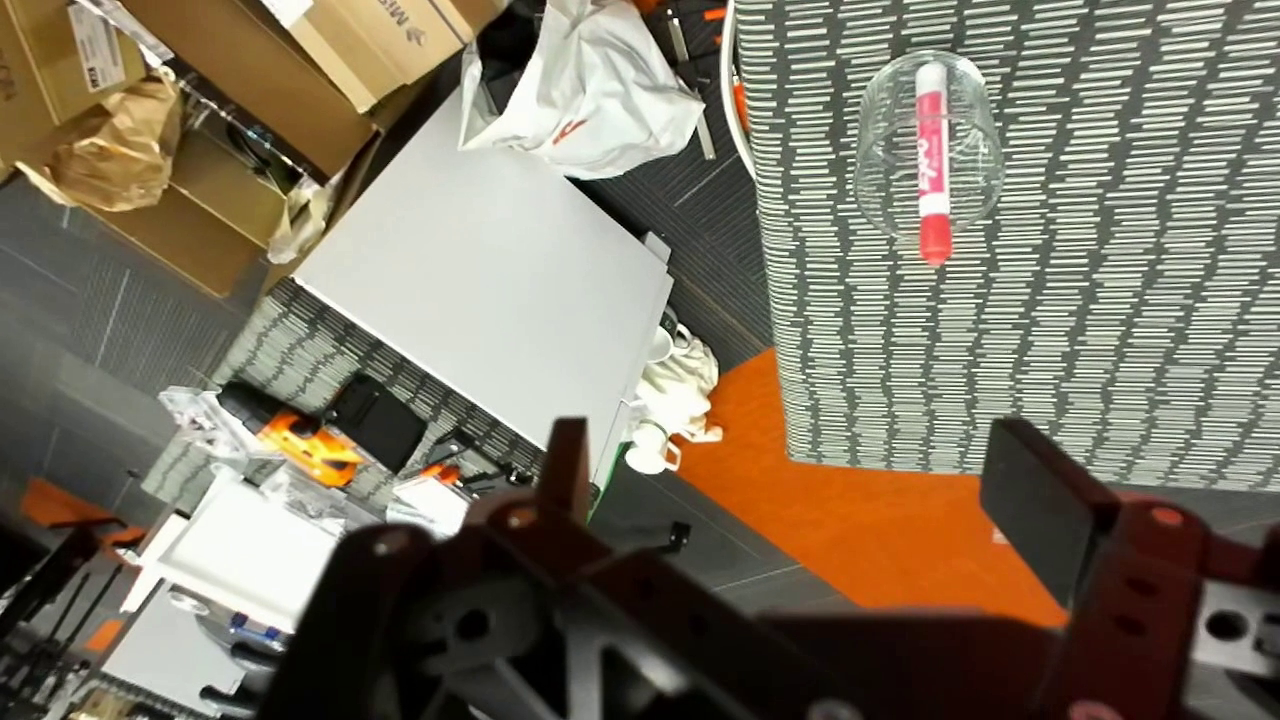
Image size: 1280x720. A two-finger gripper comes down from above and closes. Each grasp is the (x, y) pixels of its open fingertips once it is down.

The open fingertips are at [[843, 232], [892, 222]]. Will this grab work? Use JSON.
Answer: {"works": false, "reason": "misses"}

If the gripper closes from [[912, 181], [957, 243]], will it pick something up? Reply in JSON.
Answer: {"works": true}

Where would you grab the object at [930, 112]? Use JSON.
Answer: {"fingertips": [[907, 211], [960, 201]]}

